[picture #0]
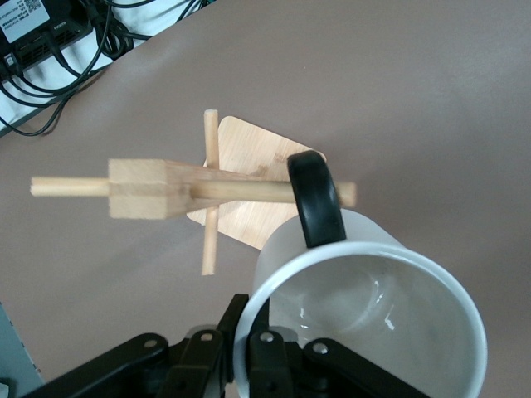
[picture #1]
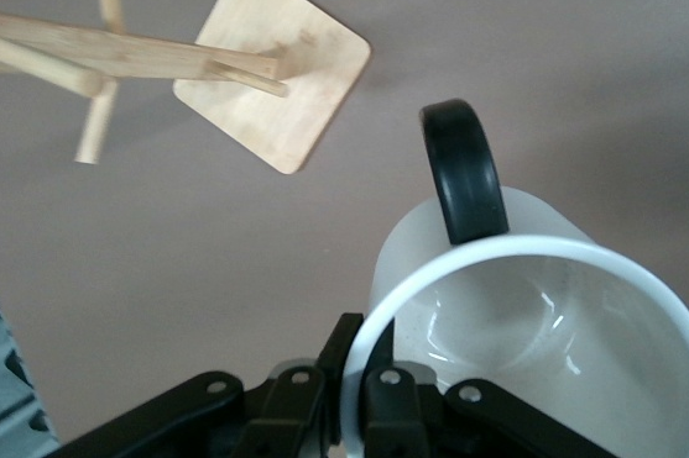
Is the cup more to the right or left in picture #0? right
